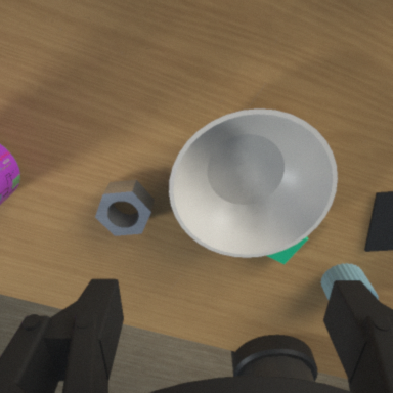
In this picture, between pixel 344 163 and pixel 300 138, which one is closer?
pixel 300 138

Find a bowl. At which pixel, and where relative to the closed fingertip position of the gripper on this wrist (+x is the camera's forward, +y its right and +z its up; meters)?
[253, 182], offset (0.139, 0.034, 0.048)

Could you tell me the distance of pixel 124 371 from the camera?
5.846 ft

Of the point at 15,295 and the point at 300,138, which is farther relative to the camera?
the point at 15,295

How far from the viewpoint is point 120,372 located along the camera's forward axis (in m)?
1.787

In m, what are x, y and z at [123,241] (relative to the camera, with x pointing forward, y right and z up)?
(0.289, -0.065, -0.041)

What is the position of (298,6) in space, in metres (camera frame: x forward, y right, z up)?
(0.202, 0.063, 0.117)

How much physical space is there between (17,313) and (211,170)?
1.688 meters

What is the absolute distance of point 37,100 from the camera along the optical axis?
230mm

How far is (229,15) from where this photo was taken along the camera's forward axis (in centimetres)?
20.4

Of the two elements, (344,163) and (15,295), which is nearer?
(344,163)

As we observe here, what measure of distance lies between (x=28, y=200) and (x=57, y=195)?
26 millimetres

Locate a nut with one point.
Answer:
(120, 218)

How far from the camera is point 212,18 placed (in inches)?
8.07

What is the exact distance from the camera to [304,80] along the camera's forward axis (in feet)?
0.730

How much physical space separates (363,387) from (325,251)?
0.702ft

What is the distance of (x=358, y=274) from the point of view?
287 mm

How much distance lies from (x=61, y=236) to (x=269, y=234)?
0.588ft

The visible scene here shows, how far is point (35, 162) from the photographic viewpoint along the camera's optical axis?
25.3 cm
